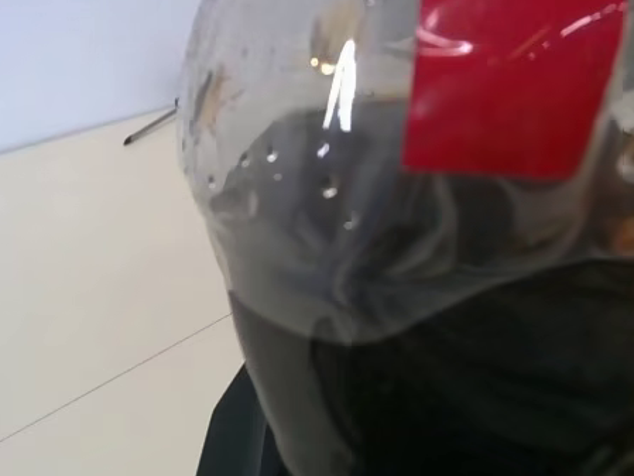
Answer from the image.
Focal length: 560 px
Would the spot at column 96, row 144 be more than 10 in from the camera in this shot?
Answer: yes
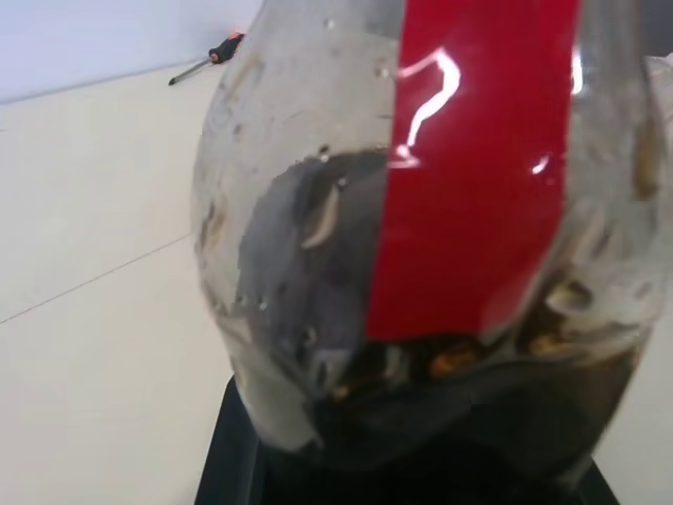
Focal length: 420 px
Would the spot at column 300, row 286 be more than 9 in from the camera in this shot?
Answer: no
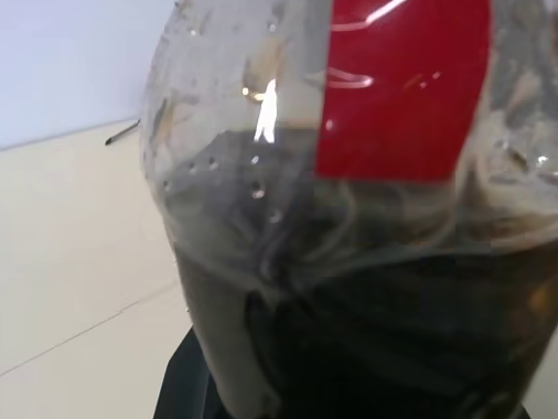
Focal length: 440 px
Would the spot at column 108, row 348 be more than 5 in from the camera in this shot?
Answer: yes
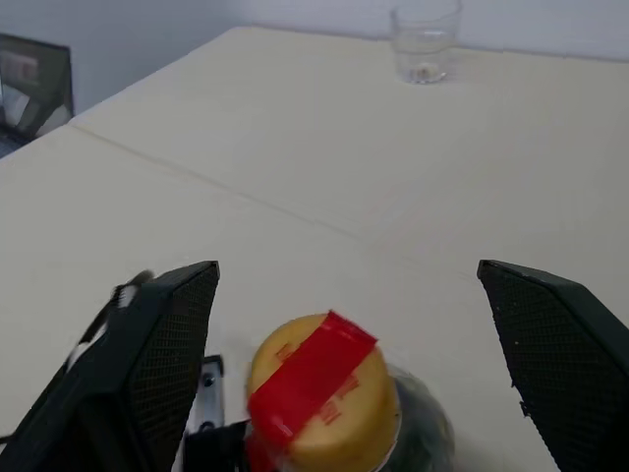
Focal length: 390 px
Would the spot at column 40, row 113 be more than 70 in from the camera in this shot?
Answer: no
